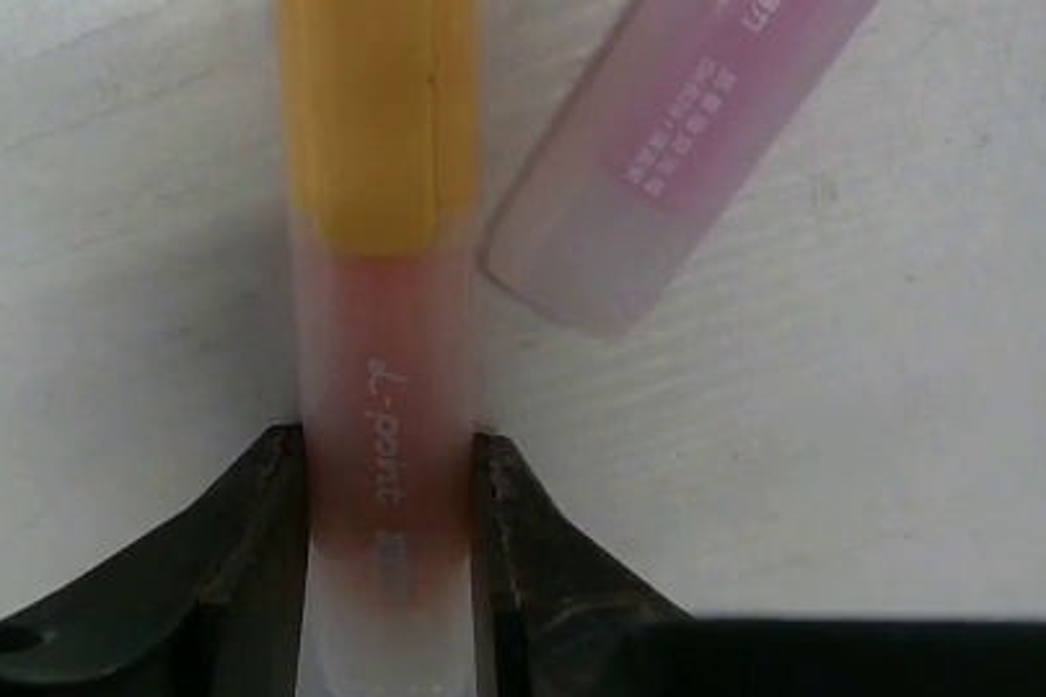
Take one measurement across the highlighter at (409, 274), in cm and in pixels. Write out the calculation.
Actual size ≈ 2.2 cm
Edges: (296, 279), (472, 272)
Size in the image = √((472 - 296)² + (279 - 272)²) = 176 px
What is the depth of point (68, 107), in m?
0.129
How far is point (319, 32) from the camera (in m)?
0.113
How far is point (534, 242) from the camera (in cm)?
13.4
